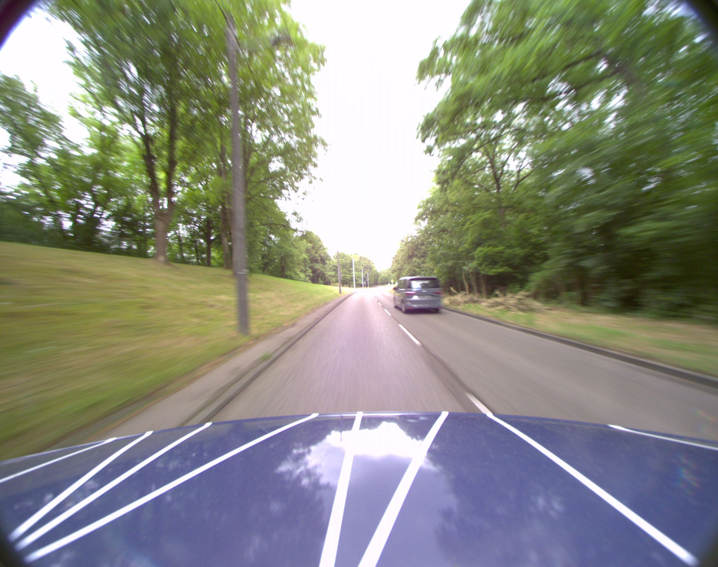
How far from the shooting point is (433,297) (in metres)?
10.6

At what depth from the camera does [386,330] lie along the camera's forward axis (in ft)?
29.9

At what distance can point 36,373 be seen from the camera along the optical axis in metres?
3.71

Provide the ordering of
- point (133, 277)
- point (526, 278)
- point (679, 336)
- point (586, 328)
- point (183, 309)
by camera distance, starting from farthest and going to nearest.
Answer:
point (526, 278) → point (133, 277) → point (183, 309) → point (586, 328) → point (679, 336)

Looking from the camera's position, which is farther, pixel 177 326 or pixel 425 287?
pixel 425 287

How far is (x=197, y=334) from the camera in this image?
6.94m

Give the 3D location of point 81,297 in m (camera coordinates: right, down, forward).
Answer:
(-7.45, 0.30, 6.72)

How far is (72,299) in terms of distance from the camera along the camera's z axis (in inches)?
254

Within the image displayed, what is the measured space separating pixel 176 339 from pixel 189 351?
858 millimetres

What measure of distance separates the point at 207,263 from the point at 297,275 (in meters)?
31.5

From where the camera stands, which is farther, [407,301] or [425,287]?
[425,287]

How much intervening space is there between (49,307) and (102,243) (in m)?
23.9

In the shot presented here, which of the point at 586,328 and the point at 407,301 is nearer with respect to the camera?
the point at 586,328

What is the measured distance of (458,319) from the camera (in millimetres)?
11209

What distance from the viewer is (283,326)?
9.97 meters

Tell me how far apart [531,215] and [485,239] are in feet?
9.70

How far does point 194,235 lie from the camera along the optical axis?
1307 inches

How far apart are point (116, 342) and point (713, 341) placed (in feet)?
41.3

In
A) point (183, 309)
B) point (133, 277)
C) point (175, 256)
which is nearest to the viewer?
point (183, 309)

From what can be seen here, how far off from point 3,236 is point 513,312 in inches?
1102

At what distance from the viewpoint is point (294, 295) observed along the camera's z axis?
21.4m

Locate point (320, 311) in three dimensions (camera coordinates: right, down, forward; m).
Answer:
(-2.41, 1.56, 15.39)

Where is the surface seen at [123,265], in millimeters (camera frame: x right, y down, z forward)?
(-11625, -1040, 12346)
